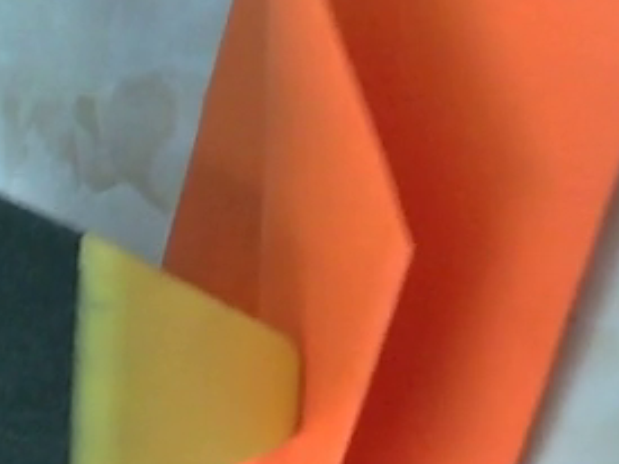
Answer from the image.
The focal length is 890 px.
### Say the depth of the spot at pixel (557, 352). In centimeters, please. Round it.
12

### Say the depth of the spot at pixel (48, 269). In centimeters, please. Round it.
10

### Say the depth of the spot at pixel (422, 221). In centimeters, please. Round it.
14

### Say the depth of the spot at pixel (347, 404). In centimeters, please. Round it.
12

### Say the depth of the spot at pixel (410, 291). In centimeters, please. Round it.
14

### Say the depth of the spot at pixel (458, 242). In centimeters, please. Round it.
13

